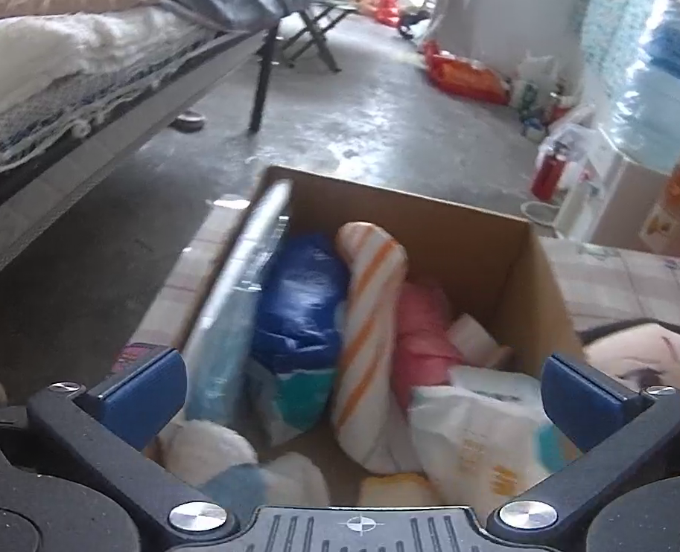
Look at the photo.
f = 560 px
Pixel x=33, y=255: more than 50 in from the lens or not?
no
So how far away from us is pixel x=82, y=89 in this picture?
about 52.4 cm
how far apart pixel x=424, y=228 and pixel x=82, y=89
about 38.9 cm
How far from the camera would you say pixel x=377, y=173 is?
about 156.5 cm
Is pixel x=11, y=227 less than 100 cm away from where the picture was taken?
yes
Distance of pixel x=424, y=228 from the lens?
about 41.5 cm
